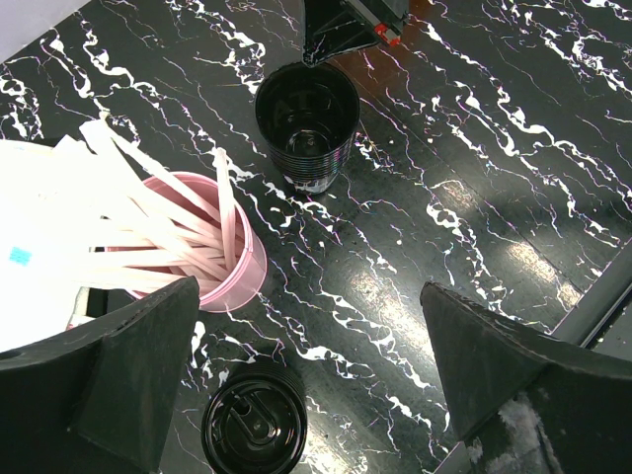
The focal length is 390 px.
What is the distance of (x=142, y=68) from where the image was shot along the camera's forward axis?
1.592 ft

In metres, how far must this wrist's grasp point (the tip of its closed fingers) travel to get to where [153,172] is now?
0.188

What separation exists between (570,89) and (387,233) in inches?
12.55

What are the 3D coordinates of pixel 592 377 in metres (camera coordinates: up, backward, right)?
(-0.022, -0.061, 0.044)

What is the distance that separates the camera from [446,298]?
0.126m

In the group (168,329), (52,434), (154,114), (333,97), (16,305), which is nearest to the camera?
(52,434)

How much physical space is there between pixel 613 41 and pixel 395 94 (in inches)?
12.39

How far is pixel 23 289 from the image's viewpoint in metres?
0.395

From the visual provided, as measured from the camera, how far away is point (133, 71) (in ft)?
1.588

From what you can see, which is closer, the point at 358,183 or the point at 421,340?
the point at 421,340

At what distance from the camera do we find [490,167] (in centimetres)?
47.5

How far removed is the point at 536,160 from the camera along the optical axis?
1.573ft

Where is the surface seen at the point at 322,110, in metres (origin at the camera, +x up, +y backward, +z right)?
(0.128, -0.377, 0.005)

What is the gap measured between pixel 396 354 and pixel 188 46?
460 millimetres

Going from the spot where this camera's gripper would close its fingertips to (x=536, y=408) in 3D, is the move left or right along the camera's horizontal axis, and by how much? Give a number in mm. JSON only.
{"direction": "right", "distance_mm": 45}

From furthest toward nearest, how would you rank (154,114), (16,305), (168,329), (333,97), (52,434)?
1. (154,114)
2. (16,305)
3. (333,97)
4. (168,329)
5. (52,434)

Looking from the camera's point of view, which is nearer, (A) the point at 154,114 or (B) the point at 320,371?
(B) the point at 320,371

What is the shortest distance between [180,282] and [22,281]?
1.215 feet

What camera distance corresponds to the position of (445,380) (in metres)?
0.126

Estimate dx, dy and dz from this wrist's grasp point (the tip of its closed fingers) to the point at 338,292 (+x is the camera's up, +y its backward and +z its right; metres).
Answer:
(-0.040, -0.289, 0.025)

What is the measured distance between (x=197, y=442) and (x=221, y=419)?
10.3 centimetres

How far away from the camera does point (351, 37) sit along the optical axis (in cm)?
28.4

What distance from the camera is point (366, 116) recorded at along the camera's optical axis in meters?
0.483

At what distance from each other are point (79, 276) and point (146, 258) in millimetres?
63

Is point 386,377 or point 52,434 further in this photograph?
point 386,377

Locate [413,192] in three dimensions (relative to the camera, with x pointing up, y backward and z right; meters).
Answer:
(0.059, -0.465, 0.116)

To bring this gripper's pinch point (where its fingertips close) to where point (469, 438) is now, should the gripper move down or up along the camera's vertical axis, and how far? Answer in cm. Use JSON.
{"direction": "down", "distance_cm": 3.6}
